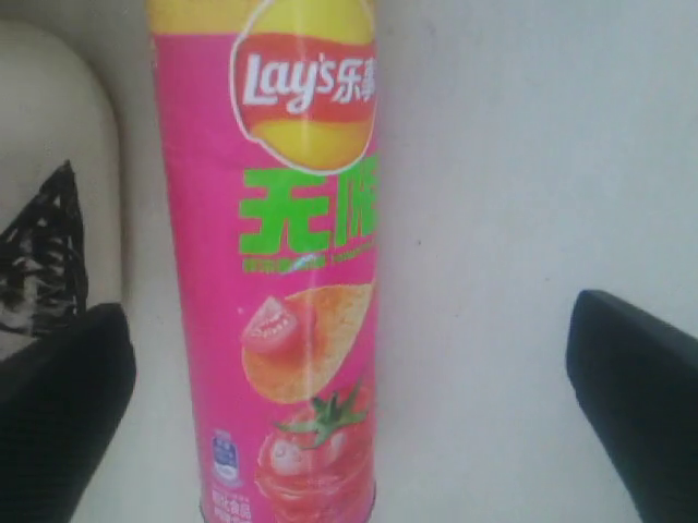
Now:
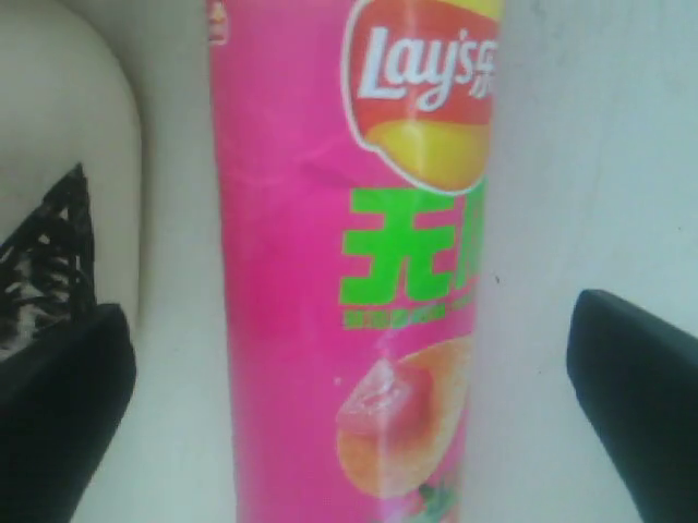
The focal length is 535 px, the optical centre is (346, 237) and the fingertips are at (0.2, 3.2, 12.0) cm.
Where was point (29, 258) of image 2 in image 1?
[31, 238]
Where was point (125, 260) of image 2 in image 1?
[110, 241]
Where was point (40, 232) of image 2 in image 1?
[39, 217]
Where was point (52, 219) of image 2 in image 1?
[48, 206]
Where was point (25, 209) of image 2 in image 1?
[25, 198]
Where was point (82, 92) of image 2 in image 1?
[65, 100]
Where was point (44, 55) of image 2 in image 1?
[32, 71]
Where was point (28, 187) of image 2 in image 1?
[27, 180]
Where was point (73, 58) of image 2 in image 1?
[55, 72]
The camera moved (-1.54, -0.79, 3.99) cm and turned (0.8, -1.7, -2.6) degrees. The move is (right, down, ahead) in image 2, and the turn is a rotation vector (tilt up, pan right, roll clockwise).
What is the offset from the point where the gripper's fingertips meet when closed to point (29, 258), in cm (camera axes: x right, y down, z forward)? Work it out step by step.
Match in image 1: (31, 238)
Lens distortion: small
Corrected for the turn = (31, 238) rotated by (-0.8, 1.7, 2.6) degrees = (52, 232)
Parallax in y = 232 - 258 = -26 px
Pixels from centre = 232 - 237 = -5 px
Depth = (focal length · move down - pixels from centre · move ahead) / parallax = (535 · (-0.79) - (-5) · 3.99) / (-26) = (-422.65 - (-19.95)) / (-26) = -402.7 / (-26) = 15.5 cm
Right of the camera ≈ -9.0 cm
Down from the camera ≈ 0.6 cm
From the fingertips = (right, down, depth) - fingertips = (-9.0, 0.6, 15.5) - (0.2, 3.2, 12.0) = (-9.2, -2.6, 3.5) cm
Between the fingers? no
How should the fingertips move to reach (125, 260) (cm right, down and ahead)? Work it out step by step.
Match in image 1: (110, 241)
Lens distortion: small
Corrected for the turn = (110, 241) rotated by (-0.8, 1.7, 2.6) degrees = (129, 238)
Parallax in y = 238 - 260 = -22 px
Pixels from centre = 238 - 237 = 1 px
Depth = (focal length · move down - pixels from centre · move ahead) / parallax = (535 · (-0.79) - 1 · 3.99) / (-22) = (-422.65 - 3.99) / (-22) = -426.64 / (-22) = 19.4 cm
Right of the camera = (x - centre x) · depth / focal length = (125 - 346) · 19.4 / 535 = -8.0 cm
Down from the camera = (y - centre y) · depth / focal length = (260 - 237) · 19.4 / 535 = 0.8 cm
From the fingertips = (right, down, depth) - fingertips = (-8.0, 0.8, 19.4) - (0.2, 3.2, 12.0) = (-8.2, -2.4, 7.4) cm
Between the fingers? no
